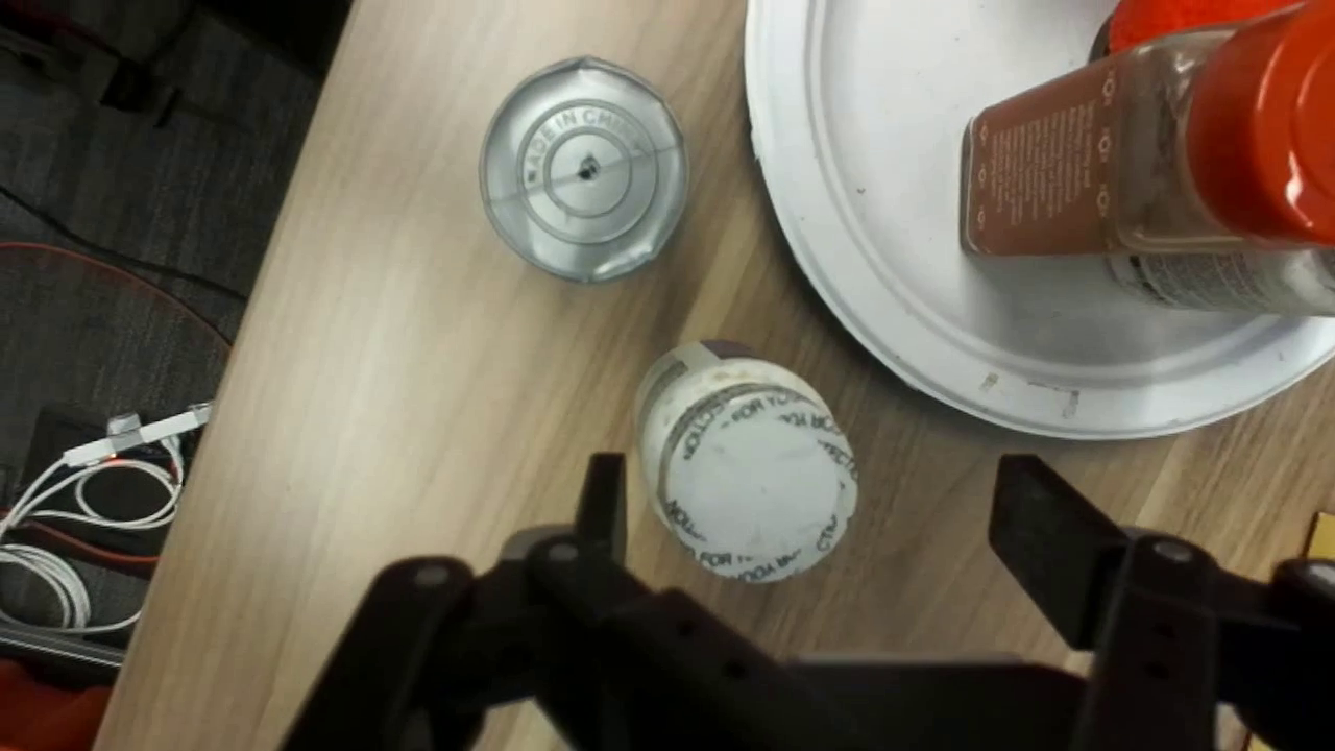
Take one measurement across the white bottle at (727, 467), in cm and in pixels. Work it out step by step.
Real size ≈ 4.0 cm
Edges: (657, 512), (826, 405)
Size in pixels = √((826 - 657)² + (512 - 405)²) = 200 px
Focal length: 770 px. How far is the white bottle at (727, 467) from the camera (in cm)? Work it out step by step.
Depth = focal length × real size / size in pixels = 770 × 4.0 / 200 = 15.4 cm
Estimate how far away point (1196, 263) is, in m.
0.197
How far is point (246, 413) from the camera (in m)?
0.224
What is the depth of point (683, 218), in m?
0.226
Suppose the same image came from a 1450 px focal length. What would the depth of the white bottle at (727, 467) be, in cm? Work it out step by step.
Depth = focal length × real size / size in pixels = 1450 × 4.0 / 200 = 29.0 cm
